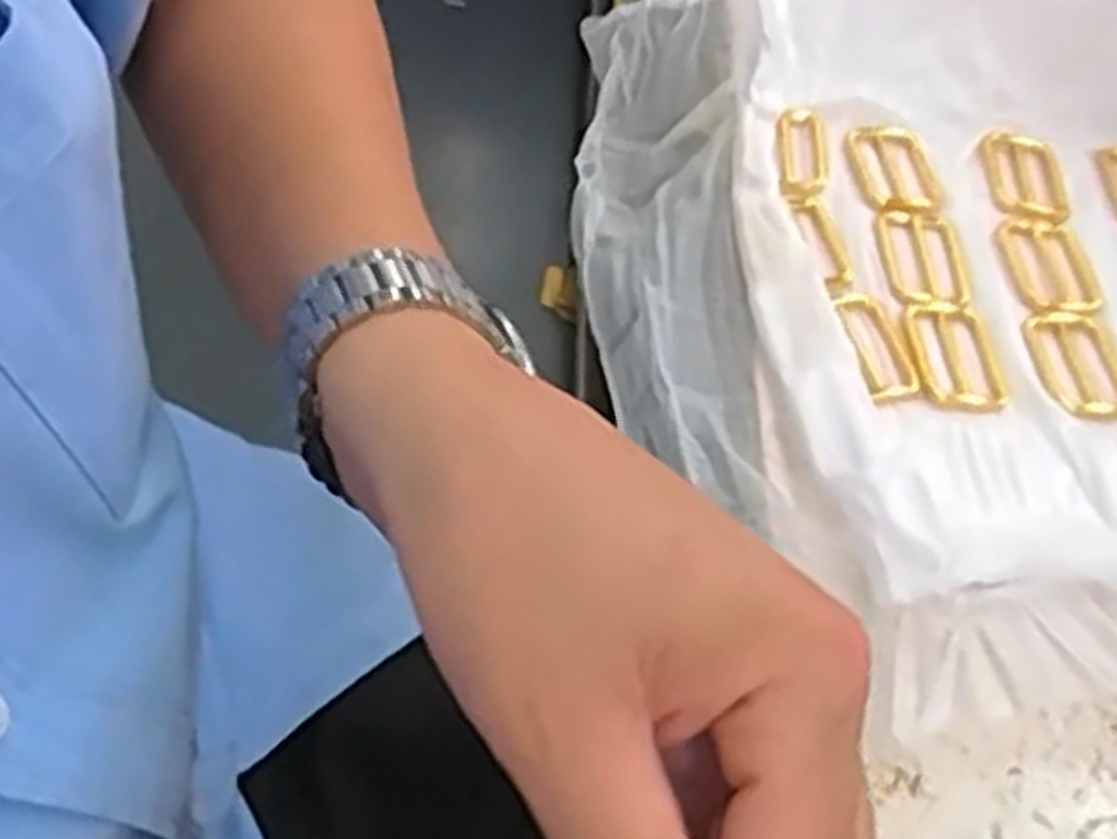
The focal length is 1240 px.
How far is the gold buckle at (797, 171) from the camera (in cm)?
47.5
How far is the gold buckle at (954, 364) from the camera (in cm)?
42.6
